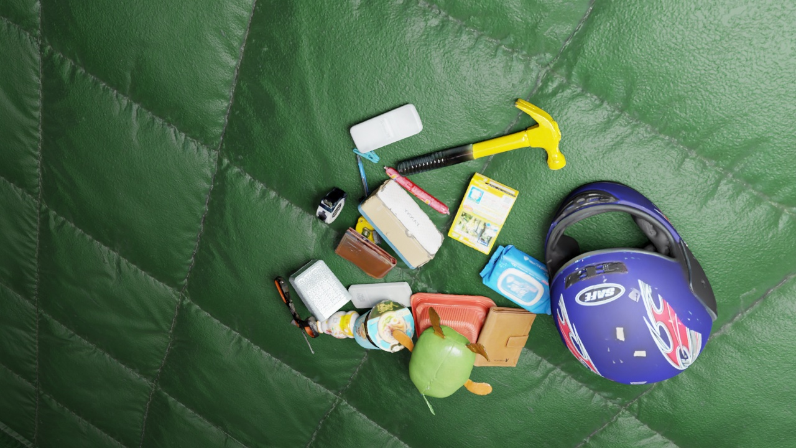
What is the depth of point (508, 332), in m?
1.134
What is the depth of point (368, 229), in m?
1.130
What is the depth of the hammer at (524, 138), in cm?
100.3
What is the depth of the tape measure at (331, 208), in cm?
116.4
